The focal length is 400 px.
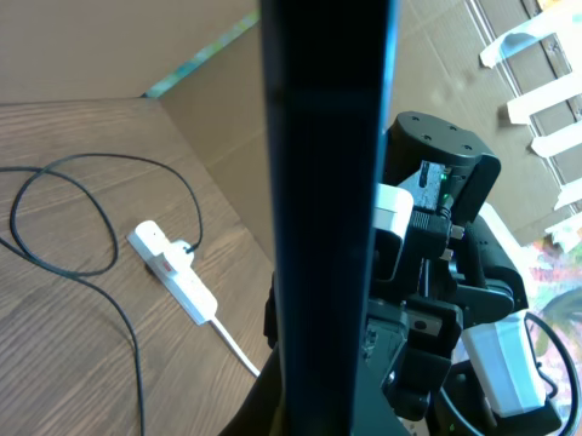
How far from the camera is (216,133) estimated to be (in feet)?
3.355

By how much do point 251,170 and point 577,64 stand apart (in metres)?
0.816

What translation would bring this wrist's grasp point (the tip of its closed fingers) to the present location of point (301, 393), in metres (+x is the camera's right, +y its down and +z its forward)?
(-0.005, -0.007, -0.035)

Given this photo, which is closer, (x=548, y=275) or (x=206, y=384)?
(x=206, y=384)

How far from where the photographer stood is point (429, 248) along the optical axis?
0.180m

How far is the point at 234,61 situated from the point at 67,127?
42.4 centimetres

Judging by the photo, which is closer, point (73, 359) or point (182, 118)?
point (73, 359)

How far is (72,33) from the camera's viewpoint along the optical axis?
552mm

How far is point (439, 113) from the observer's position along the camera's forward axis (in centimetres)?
91.9

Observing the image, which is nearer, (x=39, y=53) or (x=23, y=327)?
(x=23, y=327)

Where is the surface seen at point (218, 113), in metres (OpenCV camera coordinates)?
(-0.179, -0.263, 1.006)

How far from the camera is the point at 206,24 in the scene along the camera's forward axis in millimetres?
770

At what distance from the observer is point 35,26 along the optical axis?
1.631 ft

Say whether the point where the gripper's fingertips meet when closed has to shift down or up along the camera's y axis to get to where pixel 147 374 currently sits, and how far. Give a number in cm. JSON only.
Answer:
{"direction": "down", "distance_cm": 19.2}

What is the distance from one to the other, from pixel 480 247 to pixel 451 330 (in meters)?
0.097

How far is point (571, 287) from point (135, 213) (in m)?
1.070

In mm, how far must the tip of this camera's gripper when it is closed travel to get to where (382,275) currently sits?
92

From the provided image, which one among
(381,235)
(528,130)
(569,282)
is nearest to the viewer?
(381,235)

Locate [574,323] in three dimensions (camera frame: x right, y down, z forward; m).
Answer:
(0.767, 0.288, 1.001)

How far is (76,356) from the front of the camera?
508 millimetres

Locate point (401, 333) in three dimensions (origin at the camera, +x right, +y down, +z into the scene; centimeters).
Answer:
(5.3, 5.5, 18.3)

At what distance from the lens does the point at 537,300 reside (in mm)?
1001

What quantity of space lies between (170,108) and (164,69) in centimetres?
15.7

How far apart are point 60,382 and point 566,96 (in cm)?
110.5

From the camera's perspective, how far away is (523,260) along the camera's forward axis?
0.982 meters

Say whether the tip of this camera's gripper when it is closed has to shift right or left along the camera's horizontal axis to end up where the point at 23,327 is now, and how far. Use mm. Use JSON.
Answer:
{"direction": "left", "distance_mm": 313}

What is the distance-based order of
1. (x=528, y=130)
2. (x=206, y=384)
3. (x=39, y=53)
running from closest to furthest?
(x=39, y=53), (x=206, y=384), (x=528, y=130)
